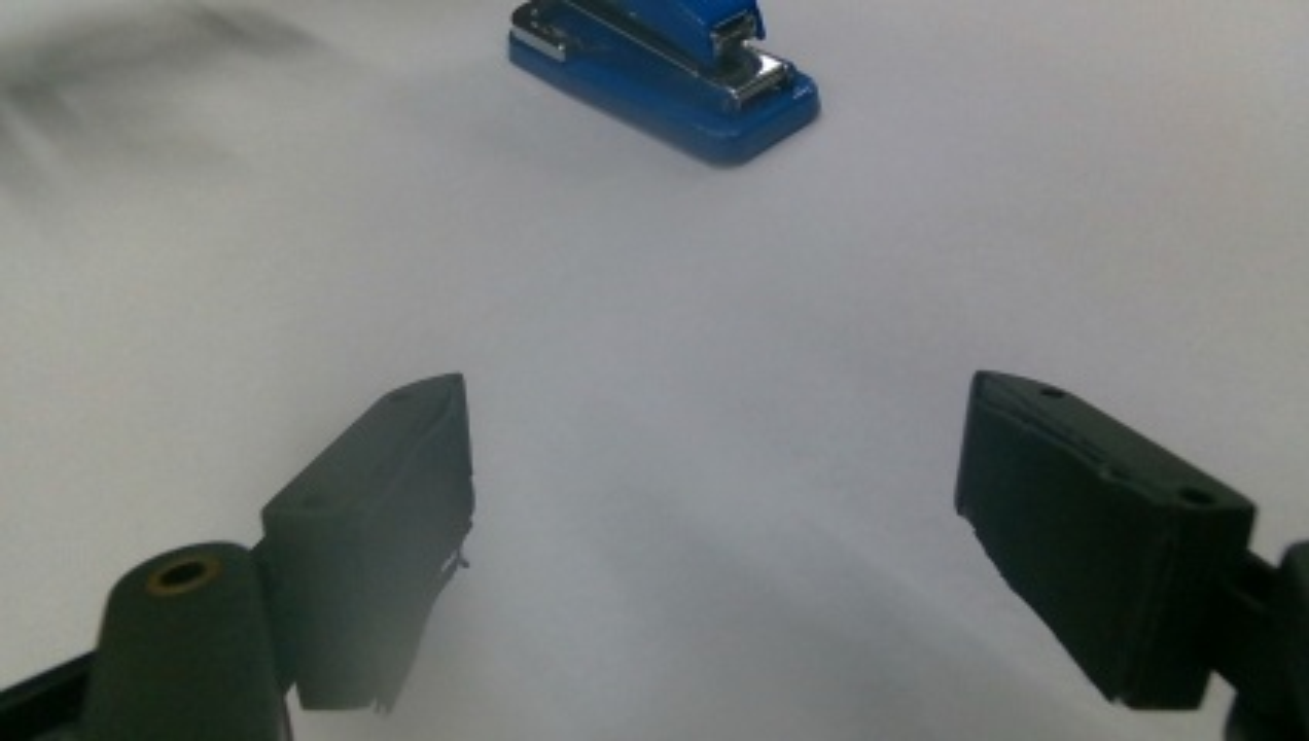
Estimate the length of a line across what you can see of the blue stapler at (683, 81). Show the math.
Actual span ≈ 9.8 cm
Edges: (551, 81), (813, 81)
Span in the image = 813 − 551 = 262 px
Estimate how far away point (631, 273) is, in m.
0.187
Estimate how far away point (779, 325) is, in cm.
16.9
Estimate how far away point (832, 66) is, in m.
0.247
